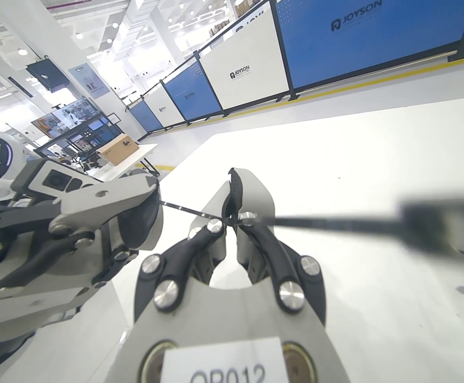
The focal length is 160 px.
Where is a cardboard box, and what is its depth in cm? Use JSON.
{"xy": [118, 149], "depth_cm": 139.6}
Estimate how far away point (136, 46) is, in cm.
404.1
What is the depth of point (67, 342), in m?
0.94
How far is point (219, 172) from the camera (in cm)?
45.5
